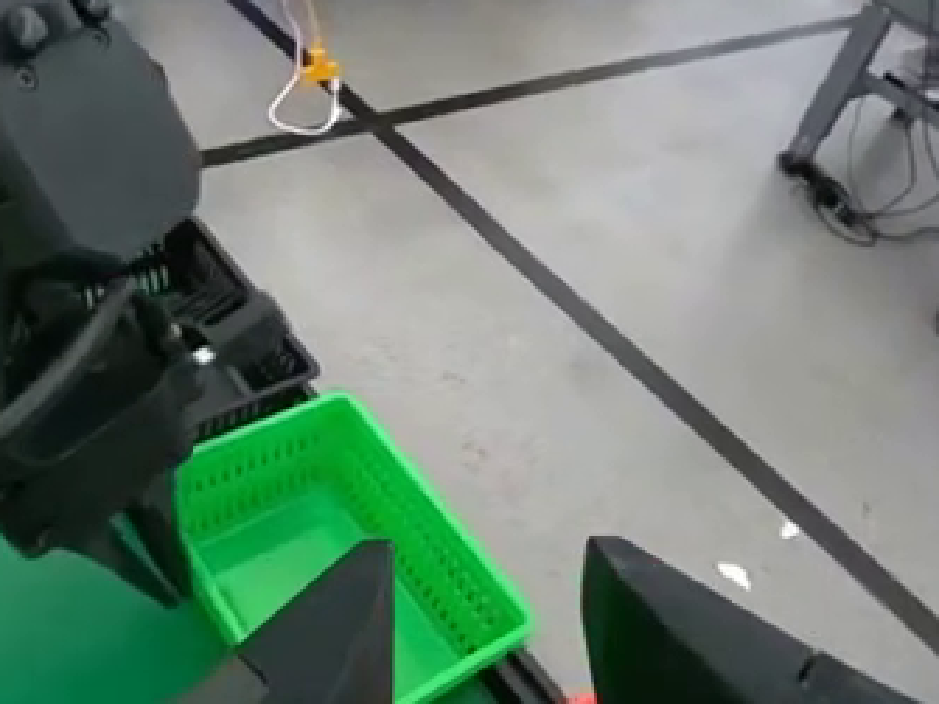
**Question:** By how much, and which way, is the green basket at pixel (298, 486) off to the side of the gripper?
**Answer:** left: 6.3 centimetres

**Question:** Give the depth of the green basket relative to the camera.
**Answer:** 46.5 centimetres

